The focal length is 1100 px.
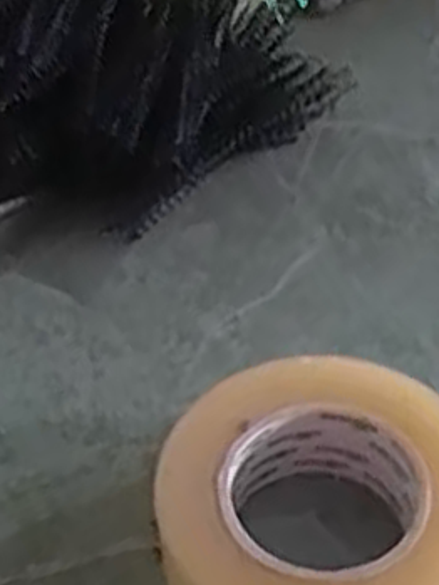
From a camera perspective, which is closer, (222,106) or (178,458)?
(178,458)

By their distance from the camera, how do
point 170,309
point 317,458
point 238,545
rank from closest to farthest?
point 238,545, point 317,458, point 170,309

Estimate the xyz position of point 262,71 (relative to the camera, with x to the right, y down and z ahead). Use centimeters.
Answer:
(2.5, -13.1, 67.4)

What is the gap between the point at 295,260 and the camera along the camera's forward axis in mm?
592

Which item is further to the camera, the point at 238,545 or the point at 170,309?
the point at 170,309

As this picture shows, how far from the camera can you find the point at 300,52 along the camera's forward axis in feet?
2.296

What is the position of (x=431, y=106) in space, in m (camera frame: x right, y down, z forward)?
(0.126, -0.110, 0.680)

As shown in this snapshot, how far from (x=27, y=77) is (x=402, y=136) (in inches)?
8.66

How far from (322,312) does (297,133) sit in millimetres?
137

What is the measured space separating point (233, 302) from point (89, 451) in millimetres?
114

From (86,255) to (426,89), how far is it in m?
0.240

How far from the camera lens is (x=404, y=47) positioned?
72.0 centimetres

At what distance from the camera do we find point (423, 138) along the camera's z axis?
66.2 centimetres

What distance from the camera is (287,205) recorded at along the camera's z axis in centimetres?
62.1

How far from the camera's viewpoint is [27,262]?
601 mm

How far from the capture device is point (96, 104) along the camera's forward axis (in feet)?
2.060

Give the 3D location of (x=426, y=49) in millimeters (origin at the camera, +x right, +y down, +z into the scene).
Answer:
(129, -151, 720)

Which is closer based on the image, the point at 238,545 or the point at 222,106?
the point at 238,545

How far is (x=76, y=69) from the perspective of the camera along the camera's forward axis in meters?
0.636

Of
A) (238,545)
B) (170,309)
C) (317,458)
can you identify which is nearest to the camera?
(238,545)

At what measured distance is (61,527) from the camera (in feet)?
1.592

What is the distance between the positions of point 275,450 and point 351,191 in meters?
0.203

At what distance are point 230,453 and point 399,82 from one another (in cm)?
32.7
